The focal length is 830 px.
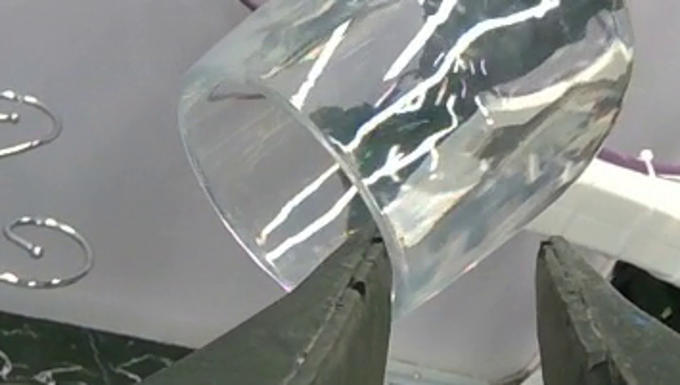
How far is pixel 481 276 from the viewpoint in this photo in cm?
94.7

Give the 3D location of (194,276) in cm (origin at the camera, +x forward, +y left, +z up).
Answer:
(86.0, 14.0, -8.2)

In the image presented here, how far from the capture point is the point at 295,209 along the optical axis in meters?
0.165

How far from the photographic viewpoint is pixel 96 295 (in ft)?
2.791

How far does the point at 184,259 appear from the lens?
0.847 m

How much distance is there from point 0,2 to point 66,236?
9.08 inches

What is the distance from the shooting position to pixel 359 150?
0.464 feet

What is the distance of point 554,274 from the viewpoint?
0.384 feet

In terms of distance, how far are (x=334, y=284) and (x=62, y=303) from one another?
77.6cm

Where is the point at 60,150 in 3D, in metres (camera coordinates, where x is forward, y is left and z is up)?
(0.754, 0.235, 0.038)

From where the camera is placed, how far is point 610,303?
10.1 centimetres

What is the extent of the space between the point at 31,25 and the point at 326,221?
1.915 feet

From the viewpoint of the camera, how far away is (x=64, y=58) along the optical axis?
27.62 inches

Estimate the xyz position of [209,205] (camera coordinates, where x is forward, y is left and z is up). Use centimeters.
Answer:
(81.4, 11.9, -1.1)

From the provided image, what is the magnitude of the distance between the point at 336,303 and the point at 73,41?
63.7 centimetres

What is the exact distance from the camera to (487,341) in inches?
39.85
